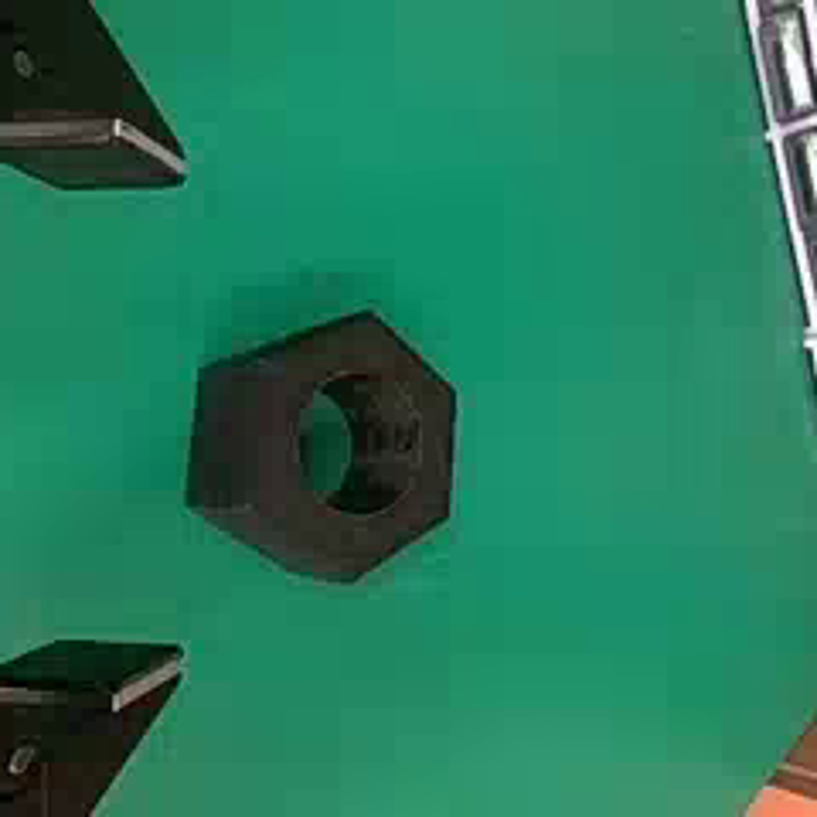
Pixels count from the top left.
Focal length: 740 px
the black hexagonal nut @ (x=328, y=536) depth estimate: 25.1 centimetres
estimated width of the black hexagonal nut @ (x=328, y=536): 9.2 centimetres
